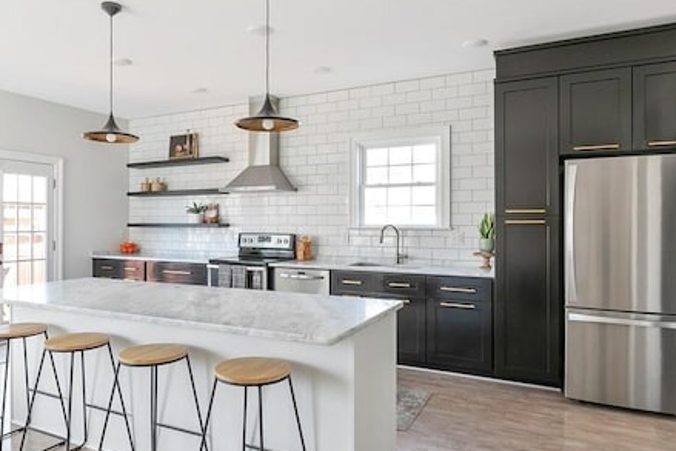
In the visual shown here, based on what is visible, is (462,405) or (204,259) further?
(204,259)

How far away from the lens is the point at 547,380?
4.15 meters

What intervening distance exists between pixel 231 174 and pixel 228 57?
204 centimetres

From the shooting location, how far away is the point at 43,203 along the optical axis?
555 cm

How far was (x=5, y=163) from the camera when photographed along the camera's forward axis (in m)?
5.07

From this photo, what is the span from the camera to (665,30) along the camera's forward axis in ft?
12.2

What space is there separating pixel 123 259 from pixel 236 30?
354cm

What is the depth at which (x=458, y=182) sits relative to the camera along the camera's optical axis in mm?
4967

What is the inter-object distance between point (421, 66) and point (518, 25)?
110 cm

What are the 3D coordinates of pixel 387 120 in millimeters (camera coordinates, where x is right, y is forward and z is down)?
(500, 5233, -1100)

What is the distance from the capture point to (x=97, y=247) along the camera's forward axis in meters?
6.25

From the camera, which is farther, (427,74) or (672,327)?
(427,74)

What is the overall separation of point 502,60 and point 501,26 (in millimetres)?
534

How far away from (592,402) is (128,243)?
17.8 ft

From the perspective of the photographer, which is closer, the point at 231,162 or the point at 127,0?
the point at 127,0

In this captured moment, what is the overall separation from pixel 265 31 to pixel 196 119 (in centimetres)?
294

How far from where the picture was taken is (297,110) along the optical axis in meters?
5.63

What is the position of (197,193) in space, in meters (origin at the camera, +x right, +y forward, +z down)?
(-1.76, 6.05, -0.41)

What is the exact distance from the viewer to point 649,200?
368 centimetres

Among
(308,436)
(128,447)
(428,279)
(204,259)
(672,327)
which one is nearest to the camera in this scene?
(308,436)

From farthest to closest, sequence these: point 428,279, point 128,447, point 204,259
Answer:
point 204,259 > point 428,279 > point 128,447

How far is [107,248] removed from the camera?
21.0ft

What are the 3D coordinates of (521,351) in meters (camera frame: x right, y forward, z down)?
(1.46, 4.20, 1.01)
